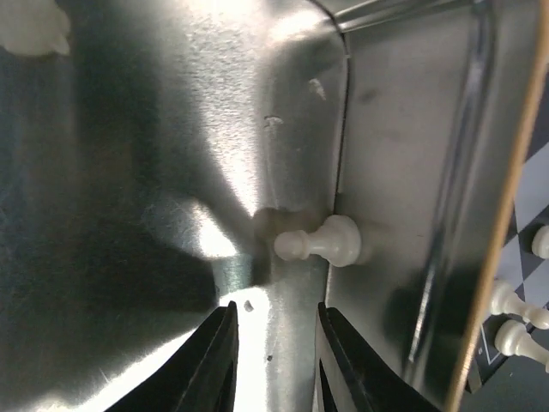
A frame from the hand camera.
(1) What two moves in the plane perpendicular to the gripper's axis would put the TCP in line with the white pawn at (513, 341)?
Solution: Right: 0.115 m; down: 0.058 m.
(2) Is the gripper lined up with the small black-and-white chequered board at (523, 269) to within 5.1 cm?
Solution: No.
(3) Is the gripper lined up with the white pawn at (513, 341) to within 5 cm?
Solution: No.
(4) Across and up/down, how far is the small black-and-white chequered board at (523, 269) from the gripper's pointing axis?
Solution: Right: 0.119 m; down: 0.026 m.
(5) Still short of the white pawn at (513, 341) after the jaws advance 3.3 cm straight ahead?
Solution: Yes.
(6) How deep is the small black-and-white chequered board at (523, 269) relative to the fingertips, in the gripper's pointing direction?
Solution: 0.062 m.
